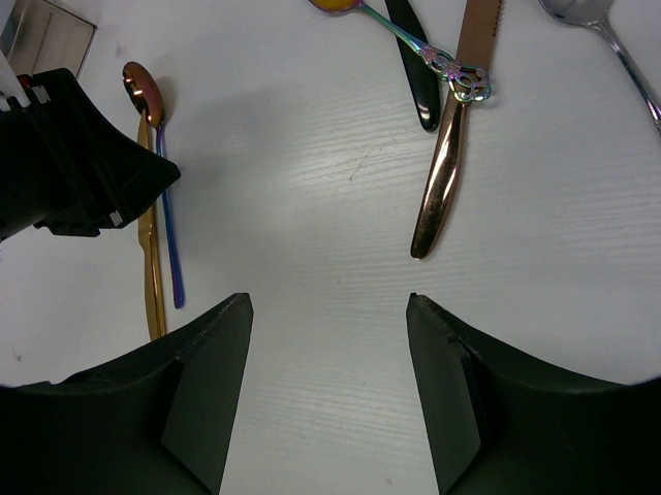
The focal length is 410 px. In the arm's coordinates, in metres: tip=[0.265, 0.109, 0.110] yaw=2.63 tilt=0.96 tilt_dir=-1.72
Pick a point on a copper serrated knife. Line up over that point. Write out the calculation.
Copper serrated knife: pixel (450, 155)
Going straight down, the gripper lands at: (412, 282)
Error right in the picture: about 0.025 m
Error up in the picture: about 0.074 m
Picture right, in the arm's axes = (cos(yaw), sin(yaw)) = (cos(2.63), sin(2.63)) = (-0.872, 0.490)
Picture up, in the arm's axes = (-sin(yaw), cos(yaw)) = (-0.490, -0.872)
Move = error right * picture right + error up * picture up = 0.025 * (-0.872, 0.490) + 0.074 * (-0.490, -0.872) = (-0.058, -0.052) m
Target = tip + move = (0.265, 0.109) + (-0.058, -0.052) = (0.207, 0.057) m
Length of the move = sqrt((-0.058)^2 + (-0.052)^2) = 0.078 m
Lined up before the move (within 0.02 m)? 0.078 >= 0.02, so no
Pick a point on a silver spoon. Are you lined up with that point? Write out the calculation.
Silver spoon: pixel (609, 31)
Going straight down, the gripper lands at: (412, 282)
Error right in the picture: about 0.102 m
Error up in the picture: about 0.126 m
Picture right, in the arm's axes = (cos(yaw), sin(yaw)) = (cos(2.63), sin(2.63)) = (-0.872, 0.490)
Picture up, in the arm's axes = (-sin(yaw), cos(yaw)) = (-0.490, -0.872)
Move = error right * picture right + error up * picture up = 0.102 * (-0.872, 0.490) + 0.126 * (-0.490, -0.872) = (-0.151, -0.060) m
Target = tip + move = (0.265, 0.109) + (-0.151, -0.060) = (0.114, 0.049) m
Length of the move = sqrt((-0.151)^2 + (-0.060)^2) = 0.162 m
Lined up (within 0.02 m)? 0.162 >= 0.02, so no
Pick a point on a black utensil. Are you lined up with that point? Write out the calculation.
Black utensil: pixel (416, 72)
Going straight down, the gripper lands at: (412, 282)
Error right in the picture: about 0.007 m
Error up in the picture: about 0.124 m
Picture right, in the arm's axes = (cos(yaw), sin(yaw)) = (cos(2.63), sin(2.63)) = (-0.872, 0.490)
Picture up, in the arm's axes = (-sin(yaw), cos(yaw)) = (-0.490, -0.872)
Move = error right * picture right + error up * picture up = 0.007 * (-0.872, 0.490) + 0.124 * (-0.490, -0.872) = (-0.067, -0.105) m
Target = tip + move = (0.265, 0.109) + (-0.067, -0.105) = (0.198, 0.004) m
Length of the move = sqrt((-0.067)^2 + (-0.105)^2) = 0.125 m
Lined up (within 0.02 m)? 0.125 >= 0.02, so no
